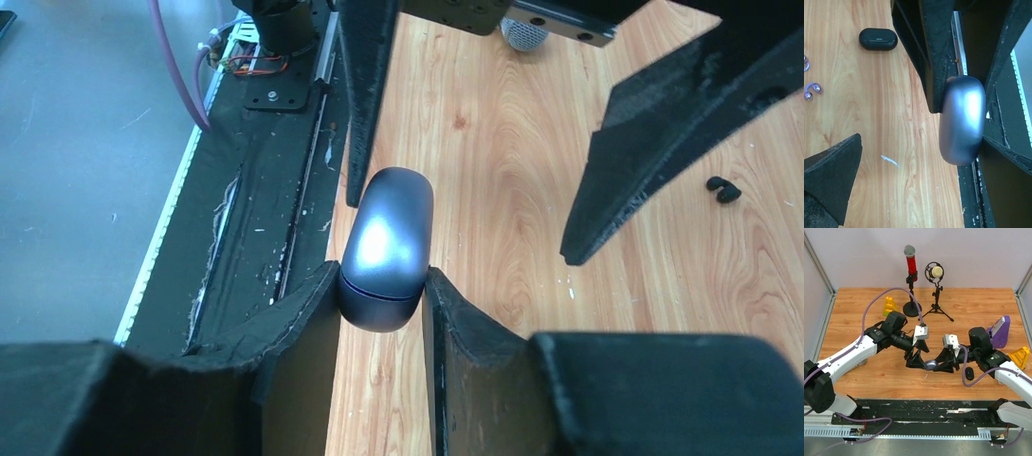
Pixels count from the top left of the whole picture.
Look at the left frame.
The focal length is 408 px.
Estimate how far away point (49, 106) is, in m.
0.46
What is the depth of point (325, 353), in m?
0.12
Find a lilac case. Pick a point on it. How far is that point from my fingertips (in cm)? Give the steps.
Where the fingertips would meet: at (381, 275), depth ~ 14.9 cm
Lilac case: at (386, 247), depth ~ 12.1 cm
Ahead = object depth - fingertip depth = 12.1 - 14.9 = -2.8 cm
Right of the fingertips ~ 0.2 cm
Down from the fingertips ~ -1.2 cm
Straight-line distance = sqrt(ahead**2 + right**2 + down**2) = sqrt((-2.8)**2 + 0.2**2 + (-1.2)**2) = 3.1 cm
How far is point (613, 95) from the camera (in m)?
0.16
